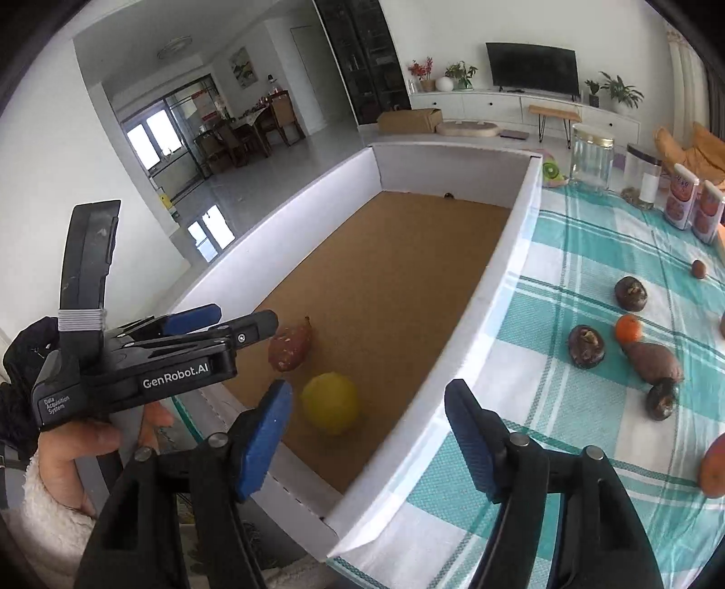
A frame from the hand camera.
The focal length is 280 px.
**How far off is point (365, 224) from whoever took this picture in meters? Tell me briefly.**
About 0.44 m.

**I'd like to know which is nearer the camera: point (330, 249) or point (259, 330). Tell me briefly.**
Closer: point (259, 330)

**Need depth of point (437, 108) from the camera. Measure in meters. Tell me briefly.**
I'd say 2.20 m.

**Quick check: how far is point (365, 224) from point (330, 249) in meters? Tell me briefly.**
Around 0.07 m, point to point.

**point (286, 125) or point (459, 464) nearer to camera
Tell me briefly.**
I'd say point (459, 464).

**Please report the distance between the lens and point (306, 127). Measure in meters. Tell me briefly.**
That's 3.59 m.

